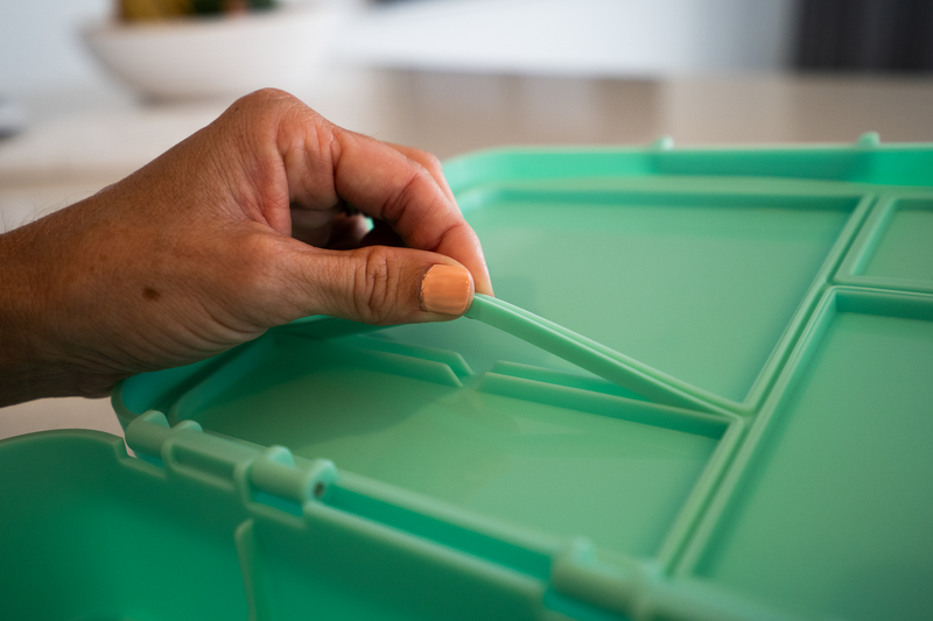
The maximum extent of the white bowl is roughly 23cm.
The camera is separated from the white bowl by 99cm.
